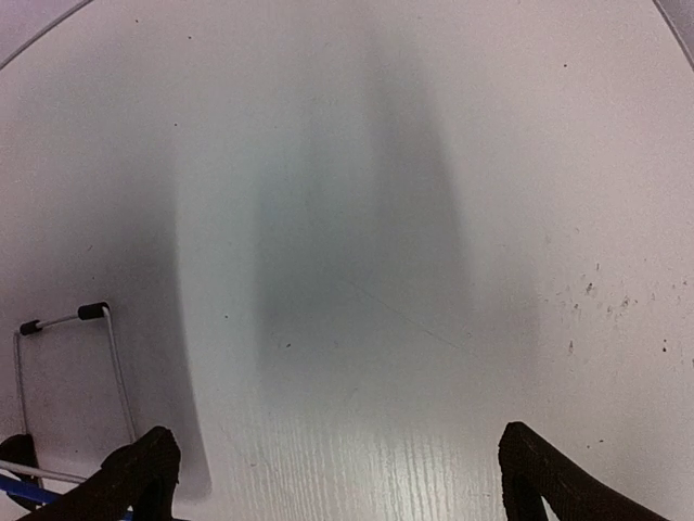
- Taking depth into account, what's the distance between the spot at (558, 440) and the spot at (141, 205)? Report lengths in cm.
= 30.4
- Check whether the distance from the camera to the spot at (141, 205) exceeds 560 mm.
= no
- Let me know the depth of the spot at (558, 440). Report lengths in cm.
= 16.5
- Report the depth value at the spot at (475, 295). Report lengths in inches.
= 7.3
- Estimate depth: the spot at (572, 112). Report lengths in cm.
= 18.8
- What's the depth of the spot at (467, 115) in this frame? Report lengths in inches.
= 7.9
